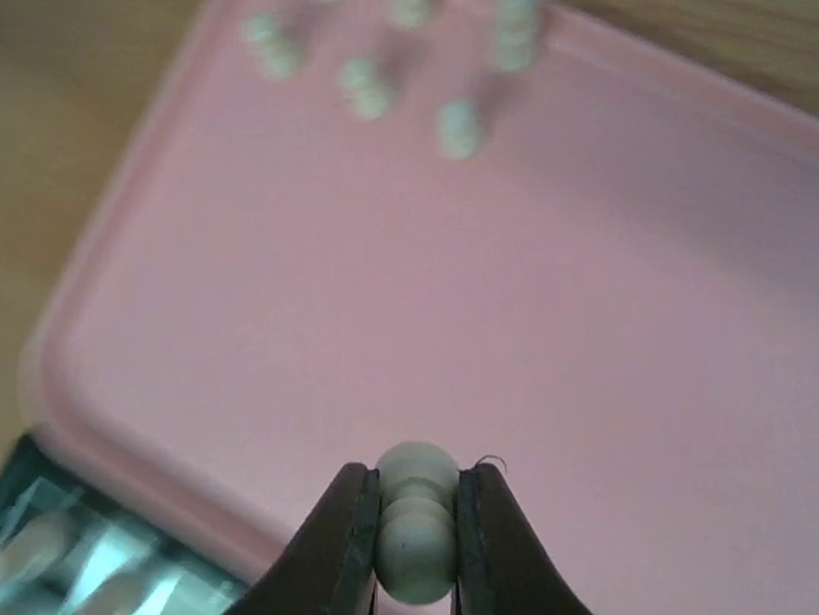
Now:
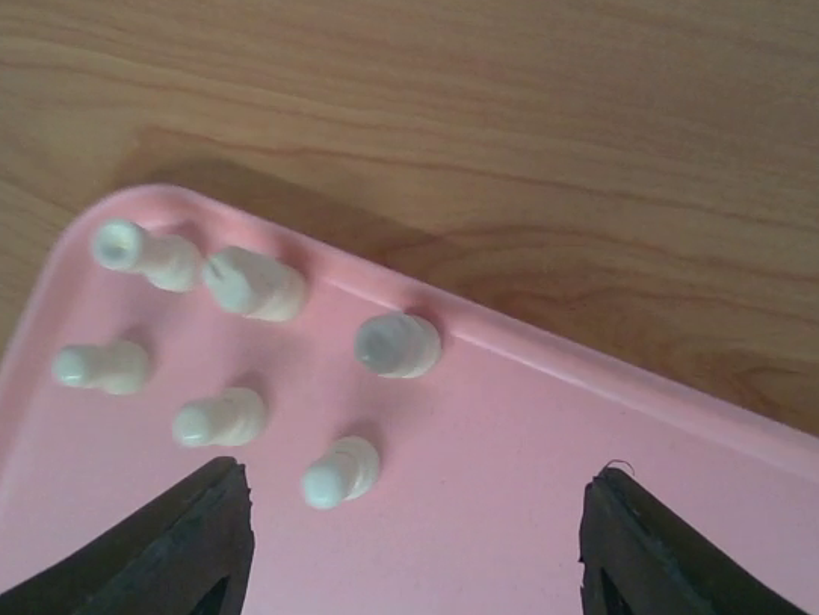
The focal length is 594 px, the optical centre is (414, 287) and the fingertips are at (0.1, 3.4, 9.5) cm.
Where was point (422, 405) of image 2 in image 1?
[519, 95]
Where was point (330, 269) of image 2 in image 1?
out of view
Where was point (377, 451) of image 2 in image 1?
[481, 127]
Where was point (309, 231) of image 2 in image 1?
out of view
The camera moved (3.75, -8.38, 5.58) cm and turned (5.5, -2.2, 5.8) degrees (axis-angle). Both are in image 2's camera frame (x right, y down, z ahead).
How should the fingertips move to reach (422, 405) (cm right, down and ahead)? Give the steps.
Match in image 1: (519, 95)
Lens distortion: small
Corrected for the turn = (519, 95) rotated by (-5.5, 2.2, -5.8) degrees = (523, 145)
Parallax in y = 145 - 405 = -260 px
Pixels from centre = 145 - 287 = -142 px
Depth = (focal length * move down - pixels from centre * move ahead) / parallax = (594 * (-8.38) - (-142) * 5.58) / (-260) = (-4977.72 - (-792.36)) / (-260) = -4185.36 / (-260) = 16.1 cm
Right of the camera = (x - centre x) * depth / focal length = (422 - 414) * 16.1 / 594 = 0.2 cm
Down from the camera = (y - centre y) * depth / focal length = (405 - 287) * 16.1 / 594 = 3.2 cm
From the fingertips = (right, down, depth) - fingertips = (0.2, 3.2, 16.1) - (0.1, 3.4, 9.5) = (0.1, -0.2, 6.6) cm
Between the fingers? no
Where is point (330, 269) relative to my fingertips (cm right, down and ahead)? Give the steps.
Match in image 1: out of view, so can't triangulate
Estimated depth: about 16.4 cm
Right of the camera = (x - centre x) * depth / focal length = (330 - 414) * 16.4 / 594 = -2.3 cm
Down from the camera = (y - centre y) * depth / focal length = (269 - 287) * 16.4 / 594 = -0.5 cm
From the fingertips = (right, down, depth) - fingertips = (-2.3, -0.5, 16.4) - (0.1, 3.4, 9.5) = (-2.4, -3.9, 6.9) cm
Between the fingers? no
